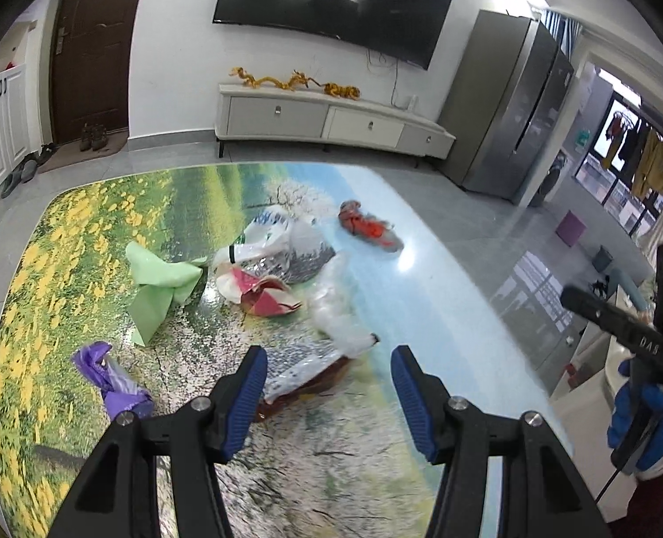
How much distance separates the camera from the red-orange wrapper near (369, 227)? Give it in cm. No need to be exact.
32 cm from the camera.
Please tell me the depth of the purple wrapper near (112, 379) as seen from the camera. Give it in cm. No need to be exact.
Approximately 12 cm.
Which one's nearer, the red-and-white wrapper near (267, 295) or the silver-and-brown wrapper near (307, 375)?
The nearer one is the silver-and-brown wrapper.
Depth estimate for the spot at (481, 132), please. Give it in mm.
Approximately 1736 mm.
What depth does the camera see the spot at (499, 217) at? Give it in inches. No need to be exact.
Estimated at 76 in.
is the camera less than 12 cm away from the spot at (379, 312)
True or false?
False
